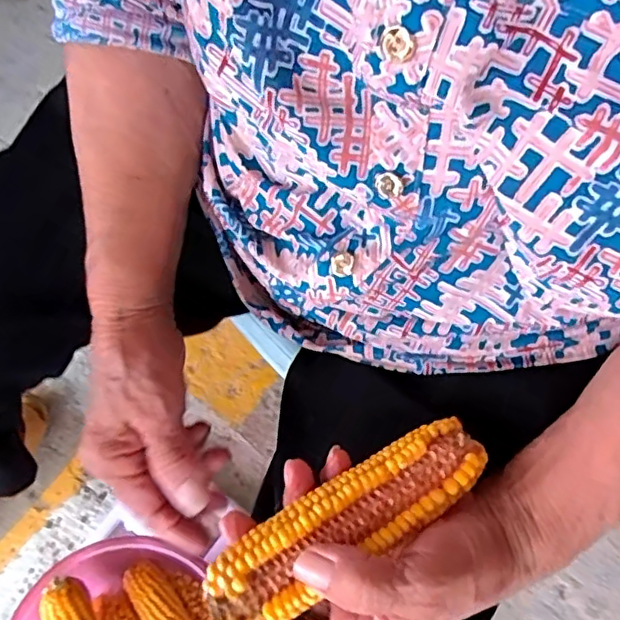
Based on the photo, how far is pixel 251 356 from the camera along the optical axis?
82.4cm

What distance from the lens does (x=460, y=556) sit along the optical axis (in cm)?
25.7

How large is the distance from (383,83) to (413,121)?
30mm

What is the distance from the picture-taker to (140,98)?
32.3 cm

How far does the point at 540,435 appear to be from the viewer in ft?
1.03

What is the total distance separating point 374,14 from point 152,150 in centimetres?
17.8

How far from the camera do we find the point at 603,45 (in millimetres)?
179

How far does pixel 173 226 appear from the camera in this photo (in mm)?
352

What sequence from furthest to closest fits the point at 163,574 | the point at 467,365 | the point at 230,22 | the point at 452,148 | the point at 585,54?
the point at 163,574, the point at 467,365, the point at 452,148, the point at 230,22, the point at 585,54

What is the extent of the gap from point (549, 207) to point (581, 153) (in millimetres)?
23

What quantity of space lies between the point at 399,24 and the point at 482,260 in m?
0.12

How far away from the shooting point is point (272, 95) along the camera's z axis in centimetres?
22.5

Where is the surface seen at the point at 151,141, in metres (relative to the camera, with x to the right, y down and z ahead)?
(-0.087, -0.094, 0.333)

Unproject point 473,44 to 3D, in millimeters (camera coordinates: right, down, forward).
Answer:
(53, -85, 186)

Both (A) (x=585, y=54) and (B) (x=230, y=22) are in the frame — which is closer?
(A) (x=585, y=54)

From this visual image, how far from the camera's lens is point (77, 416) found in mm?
823

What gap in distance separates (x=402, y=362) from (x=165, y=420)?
0.14m

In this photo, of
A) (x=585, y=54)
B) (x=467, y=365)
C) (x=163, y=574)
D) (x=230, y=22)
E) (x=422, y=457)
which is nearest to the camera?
(x=585, y=54)

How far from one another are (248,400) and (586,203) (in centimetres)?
63.9

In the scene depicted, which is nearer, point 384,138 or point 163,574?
point 384,138

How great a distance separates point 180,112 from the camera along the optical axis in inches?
13.47

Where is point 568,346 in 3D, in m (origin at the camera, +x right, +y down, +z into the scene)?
(0.145, 0.021, 0.320)

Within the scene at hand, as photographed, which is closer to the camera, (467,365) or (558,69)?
(558,69)
